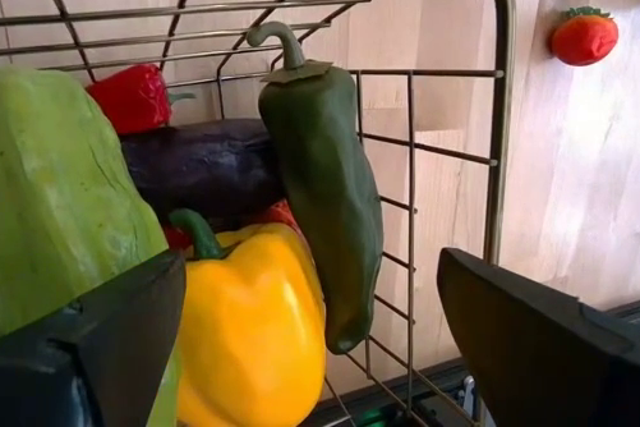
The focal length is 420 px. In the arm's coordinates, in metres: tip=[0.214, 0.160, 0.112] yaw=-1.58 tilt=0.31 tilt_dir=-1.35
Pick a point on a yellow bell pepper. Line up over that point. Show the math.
Yellow bell pepper: pixel (251, 329)
Where the gripper would land: (248, 187)
Error right in the image: about -0.013 m
Error up in the image: about -0.035 m
Image right, in the arm's axes = (cos(yaw), sin(yaw)) = (cos(-1.58), sin(-1.58)) = (-0.009, -1.000)
Image up, in the arm's axes = (-sin(yaw), cos(yaw)) = (1.000, -0.009)
Move = error right * image right + error up * image up = -0.013 * (-0.009, -1.000) + (-0.035) * (1.000, -0.009) = (-0.035, 0.013) m
Goal = tip + move = (0.214, 0.160) + (-0.035, 0.013) = (0.179, 0.173) m
Distance to move = sqrt((-0.035)^2 + 0.013^2) = 0.037 m
Lined up already (within 0.02 m)? 0.037 >= 0.02, so no
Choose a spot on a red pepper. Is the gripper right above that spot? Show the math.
Red pepper: pixel (132, 96)
Where the gripper would land: (248, 187)
Error right in the image: about -0.046 m
Error up in the image: about 0.039 m
Image right, in the arm's axes = (cos(yaw), sin(yaw)) = (cos(-1.58), sin(-1.58)) = (-0.009, -1.000)
Image up, in the arm's axes = (-sin(yaw), cos(yaw)) = (1.000, -0.009)
Move = error right * image right + error up * image up = -0.046 * (-0.009, -1.000) + 0.039 * (1.000, -0.009) = (0.039, 0.046) m
Goal = tip + move = (0.214, 0.160) + (0.039, 0.046) = (0.253, 0.206) m
Distance to move = sqrt(0.039^2 + 0.046^2) = 0.060 m
Lined up (within 0.02 m)? 0.060 >= 0.02, so no
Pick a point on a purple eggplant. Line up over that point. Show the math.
Purple eggplant: pixel (202, 165)
Where the gripper would land: (248, 187)
Error right in the image: about -0.020 m
Error up in the image: about 0.011 m
Image right, in the arm's axes = (cos(yaw), sin(yaw)) = (cos(-1.58), sin(-1.58)) = (-0.009, -1.000)
Image up, in the arm's axes = (-sin(yaw), cos(yaw)) = (1.000, -0.009)
Move = error right * image right + error up * image up = -0.020 * (-0.009, -1.000) + 0.011 * (1.000, -0.009) = (0.011, 0.020) m
Goal = tip + move = (0.214, 0.160) + (0.011, 0.020) = (0.225, 0.180) m
Distance to move = sqrt(0.011^2 + 0.020^2) = 0.023 m
Lined up already (within 0.02 m)? 0.023 >= 0.02, so no
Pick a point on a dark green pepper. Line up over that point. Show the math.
Dark green pepper: pixel (308, 99)
Where the gripper would land: (248, 187)
Error right in the image: about 0.013 m
Error up in the image: about 0.040 m
Image right, in the arm's axes = (cos(yaw), sin(yaw)) = (cos(-1.58), sin(-1.58)) = (-0.009, -1.000)
Image up, in the arm's axes = (-sin(yaw), cos(yaw)) = (1.000, -0.009)
Move = error right * image right + error up * image up = 0.013 * (-0.009, -1.000) + 0.040 * (1.000, -0.009) = (0.040, -0.013) m
Goal = tip + move = (0.214, 0.160) + (0.040, -0.013) = (0.254, 0.147) m
Distance to move = sqrt(0.040^2 + (-0.013)^2) = 0.042 m
Lined up already (within 0.02 m)? 0.042 >= 0.02, so no
